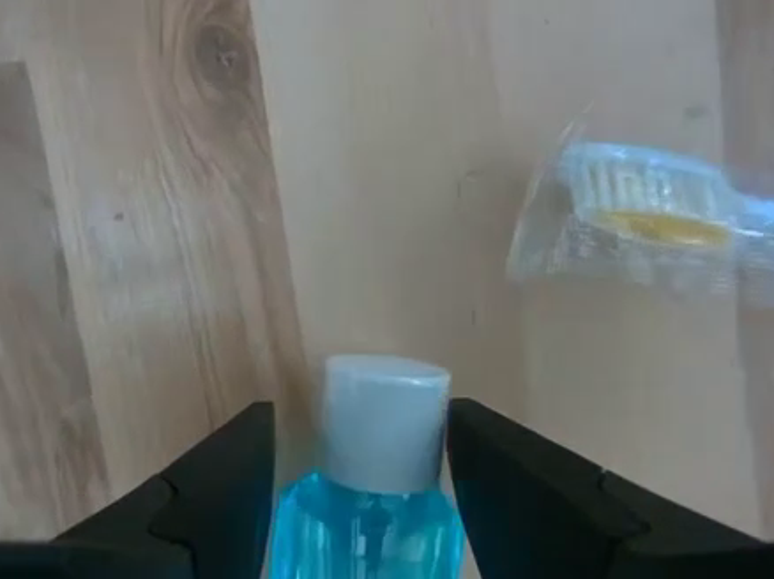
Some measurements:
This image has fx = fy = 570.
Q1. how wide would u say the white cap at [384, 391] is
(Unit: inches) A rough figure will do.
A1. around 1 inch

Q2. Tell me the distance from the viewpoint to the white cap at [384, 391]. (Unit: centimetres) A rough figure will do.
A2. around 10 centimetres

